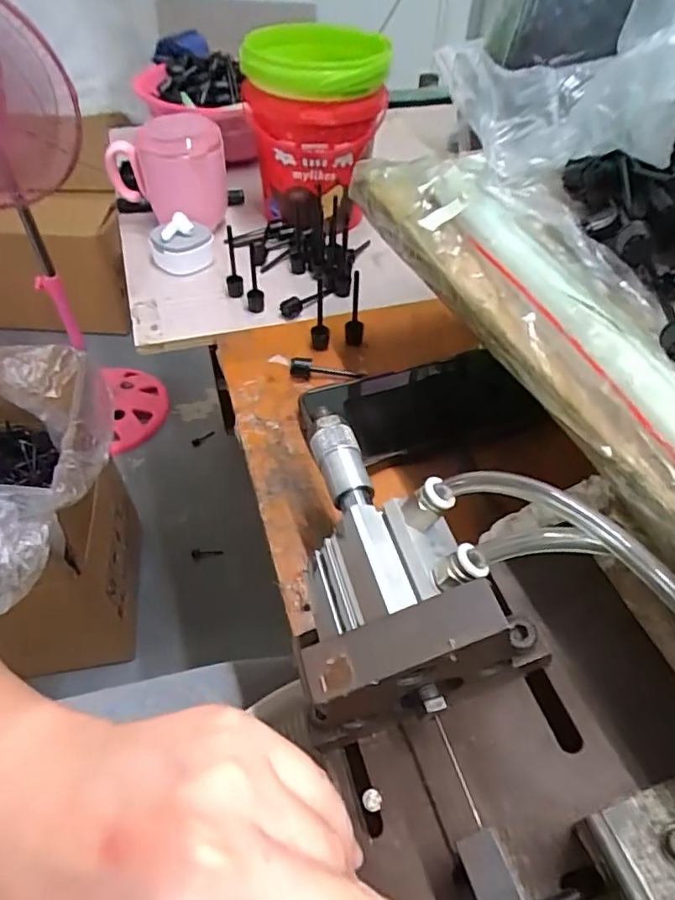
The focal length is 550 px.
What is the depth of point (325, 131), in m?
0.482
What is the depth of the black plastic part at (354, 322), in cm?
43.3
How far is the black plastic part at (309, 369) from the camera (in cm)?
41.8
